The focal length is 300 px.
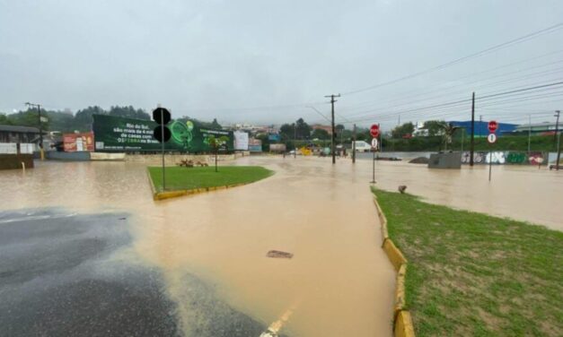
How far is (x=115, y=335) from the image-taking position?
2873mm

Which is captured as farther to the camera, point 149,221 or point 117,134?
point 117,134

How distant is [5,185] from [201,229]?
43.6 feet

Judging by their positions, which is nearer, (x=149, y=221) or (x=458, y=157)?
(x=149, y=221)

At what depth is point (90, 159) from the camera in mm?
38875

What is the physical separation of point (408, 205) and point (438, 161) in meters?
22.3

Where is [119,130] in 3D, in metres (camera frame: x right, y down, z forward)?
(-21.42, -5.06, 40.03)

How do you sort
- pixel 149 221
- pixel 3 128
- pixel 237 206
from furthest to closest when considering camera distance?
pixel 3 128
pixel 237 206
pixel 149 221

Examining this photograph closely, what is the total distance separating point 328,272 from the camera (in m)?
4.37

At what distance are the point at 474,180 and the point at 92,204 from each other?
18775 millimetres

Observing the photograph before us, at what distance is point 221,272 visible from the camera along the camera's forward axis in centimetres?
439

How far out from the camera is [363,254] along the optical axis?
16.9ft

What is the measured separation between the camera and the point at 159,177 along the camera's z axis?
1716 cm

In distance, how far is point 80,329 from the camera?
2.95 m

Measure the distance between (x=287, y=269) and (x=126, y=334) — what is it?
2257 mm

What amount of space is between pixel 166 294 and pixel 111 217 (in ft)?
16.4

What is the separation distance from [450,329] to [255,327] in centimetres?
182

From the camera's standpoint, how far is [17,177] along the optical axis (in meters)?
17.3

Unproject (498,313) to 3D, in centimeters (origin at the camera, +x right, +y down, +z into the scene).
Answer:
(215, 143, 299)

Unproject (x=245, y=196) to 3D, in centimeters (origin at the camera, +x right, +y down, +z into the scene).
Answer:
(-132, 104, 1114)

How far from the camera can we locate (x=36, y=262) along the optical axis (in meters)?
4.64

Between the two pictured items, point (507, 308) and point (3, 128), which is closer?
point (507, 308)

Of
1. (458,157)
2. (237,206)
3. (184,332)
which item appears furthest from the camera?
(458,157)
